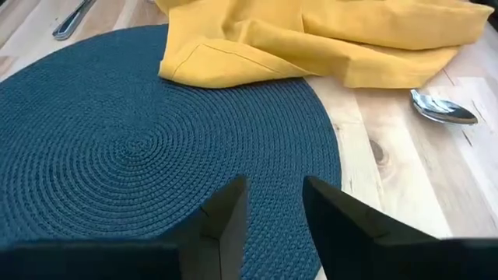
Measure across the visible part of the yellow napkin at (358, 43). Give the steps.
Actual size ≈ 36.5 cm
Endpoints: (166, 43), (464, 43)
Size in pixels = 464 - 166 = 298 px
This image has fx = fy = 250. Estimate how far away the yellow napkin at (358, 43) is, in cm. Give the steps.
Distance = focal length · actual size / size in pixels = 250 · 36.5 / 298 = 30.6 cm
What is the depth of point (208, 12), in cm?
32.0
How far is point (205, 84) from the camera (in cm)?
27.6
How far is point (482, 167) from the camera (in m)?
0.231
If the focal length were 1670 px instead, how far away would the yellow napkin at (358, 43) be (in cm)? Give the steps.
Distance = focal length · actual size / size in pixels = 1670 · 36.5 / 298 = 204.5 cm
